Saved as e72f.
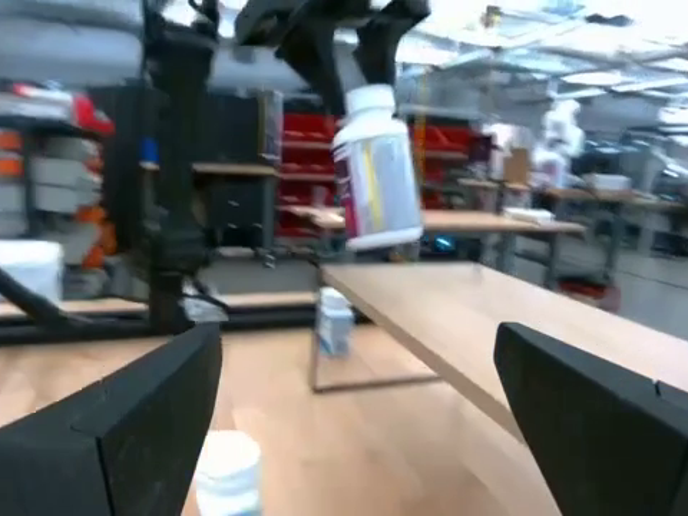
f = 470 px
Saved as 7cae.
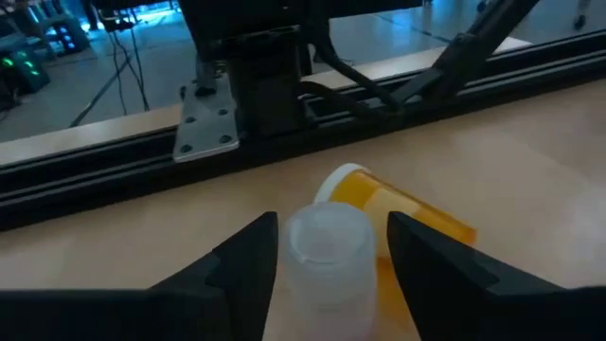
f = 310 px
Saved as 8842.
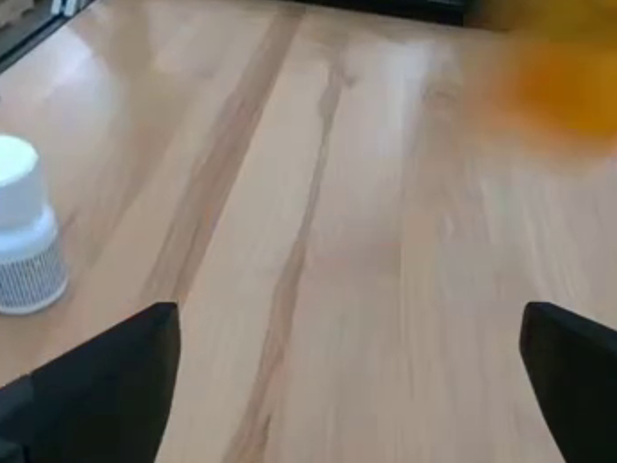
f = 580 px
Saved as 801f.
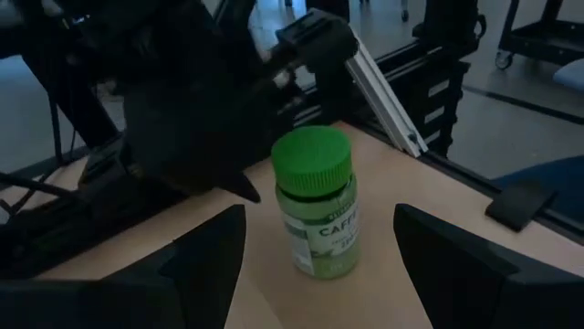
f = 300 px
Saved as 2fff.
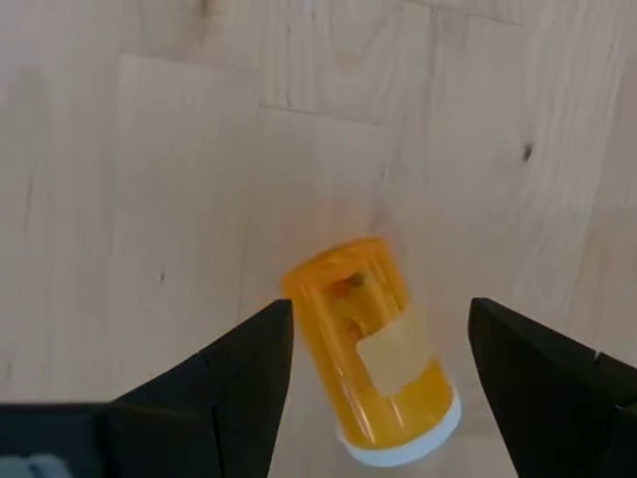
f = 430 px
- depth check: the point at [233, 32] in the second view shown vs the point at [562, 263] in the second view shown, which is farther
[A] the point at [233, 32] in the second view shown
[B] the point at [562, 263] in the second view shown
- A
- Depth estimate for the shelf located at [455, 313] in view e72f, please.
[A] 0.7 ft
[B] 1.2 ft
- B
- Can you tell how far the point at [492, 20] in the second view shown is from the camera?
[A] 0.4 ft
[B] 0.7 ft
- B
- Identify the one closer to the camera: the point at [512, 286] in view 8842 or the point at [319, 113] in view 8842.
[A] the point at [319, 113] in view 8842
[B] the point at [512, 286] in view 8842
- B
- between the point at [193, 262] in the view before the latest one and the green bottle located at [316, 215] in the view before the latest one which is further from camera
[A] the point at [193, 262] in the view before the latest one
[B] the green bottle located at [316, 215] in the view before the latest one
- B
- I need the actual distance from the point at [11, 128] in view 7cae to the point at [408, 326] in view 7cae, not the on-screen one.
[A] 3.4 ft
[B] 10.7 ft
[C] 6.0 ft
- B
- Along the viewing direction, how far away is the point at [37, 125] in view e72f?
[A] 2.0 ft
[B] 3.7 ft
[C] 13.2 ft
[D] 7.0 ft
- D
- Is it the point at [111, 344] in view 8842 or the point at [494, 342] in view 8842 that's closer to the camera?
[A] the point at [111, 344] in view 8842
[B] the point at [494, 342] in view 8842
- A
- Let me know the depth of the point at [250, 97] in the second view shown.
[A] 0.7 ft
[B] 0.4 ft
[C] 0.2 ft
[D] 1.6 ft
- A
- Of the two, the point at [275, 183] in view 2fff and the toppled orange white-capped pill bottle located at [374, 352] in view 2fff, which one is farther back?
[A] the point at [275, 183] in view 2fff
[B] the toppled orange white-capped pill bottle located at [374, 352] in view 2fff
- A
